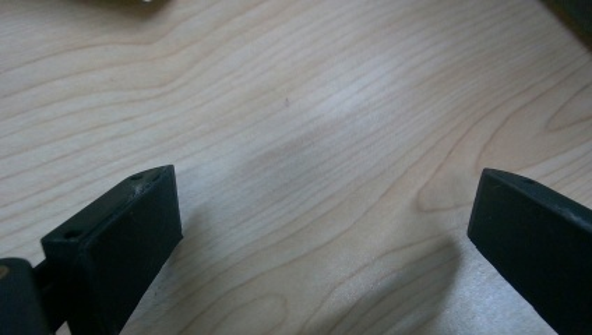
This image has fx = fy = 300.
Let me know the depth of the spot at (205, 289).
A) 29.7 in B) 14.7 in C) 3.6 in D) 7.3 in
C
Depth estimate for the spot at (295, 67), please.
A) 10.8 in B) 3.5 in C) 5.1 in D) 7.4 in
C
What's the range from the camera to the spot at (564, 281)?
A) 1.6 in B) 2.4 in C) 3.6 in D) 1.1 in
B
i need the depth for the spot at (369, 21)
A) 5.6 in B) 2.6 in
A
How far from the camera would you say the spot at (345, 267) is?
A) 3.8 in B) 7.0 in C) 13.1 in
A
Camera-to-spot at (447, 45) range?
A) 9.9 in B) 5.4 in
B
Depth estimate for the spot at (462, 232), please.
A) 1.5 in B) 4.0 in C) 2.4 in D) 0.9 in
B
